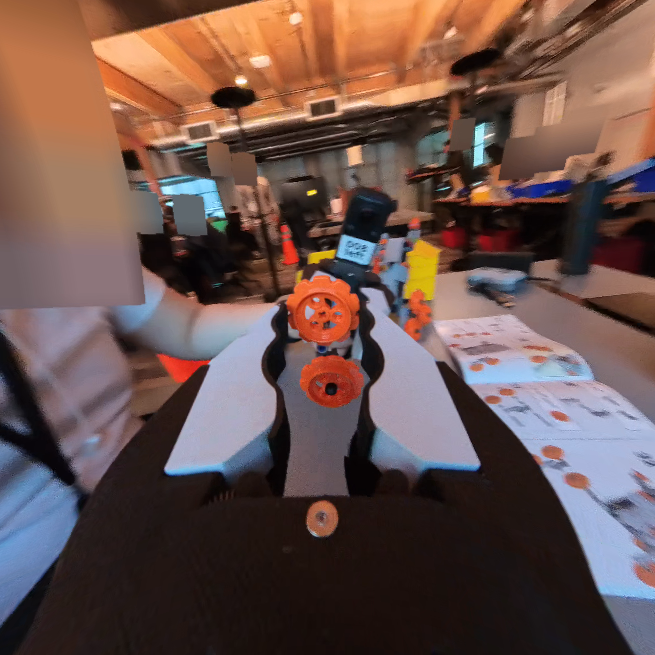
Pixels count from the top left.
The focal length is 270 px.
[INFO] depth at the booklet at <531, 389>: 28.5 centimeters
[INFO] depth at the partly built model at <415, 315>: 44.7 centimeters
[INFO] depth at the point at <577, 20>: 386.6 centimeters
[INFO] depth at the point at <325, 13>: 388.3 centimeters
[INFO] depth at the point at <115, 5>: 217.7 centimeters
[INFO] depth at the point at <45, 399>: 25.7 centimeters
